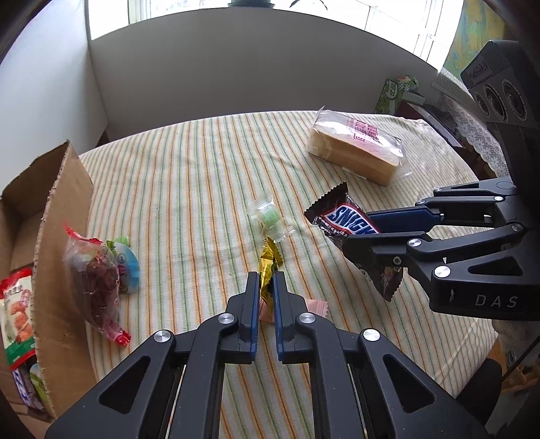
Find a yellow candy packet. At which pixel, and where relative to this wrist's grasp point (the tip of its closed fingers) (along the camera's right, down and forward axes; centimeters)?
(268,267), offset (0.2, -0.9, -1.2)

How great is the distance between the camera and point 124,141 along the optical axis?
0.620 feet

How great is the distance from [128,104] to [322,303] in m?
0.68

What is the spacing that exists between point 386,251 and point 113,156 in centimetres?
25.8

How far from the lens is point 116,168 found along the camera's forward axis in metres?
0.17

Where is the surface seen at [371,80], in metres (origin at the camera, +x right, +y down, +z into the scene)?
(0.419, -0.567, 0.599)

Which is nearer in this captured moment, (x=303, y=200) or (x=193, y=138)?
(x=303, y=200)

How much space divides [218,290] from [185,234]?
0.05 m

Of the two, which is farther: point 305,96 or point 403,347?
point 305,96

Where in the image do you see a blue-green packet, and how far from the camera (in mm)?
(127,265), 104 mm

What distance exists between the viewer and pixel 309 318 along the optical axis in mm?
71

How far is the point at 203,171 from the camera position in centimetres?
16.9

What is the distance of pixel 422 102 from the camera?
607 mm

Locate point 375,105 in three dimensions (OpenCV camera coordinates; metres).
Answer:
(0.481, -0.520, 0.711)

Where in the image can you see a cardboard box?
(51, 216)

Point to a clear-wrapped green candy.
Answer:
(268, 216)

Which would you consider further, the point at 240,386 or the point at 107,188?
the point at 107,188

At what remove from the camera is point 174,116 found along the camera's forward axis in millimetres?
539

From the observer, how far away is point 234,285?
119 mm

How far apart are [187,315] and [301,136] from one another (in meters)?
0.20

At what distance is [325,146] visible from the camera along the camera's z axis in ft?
0.58
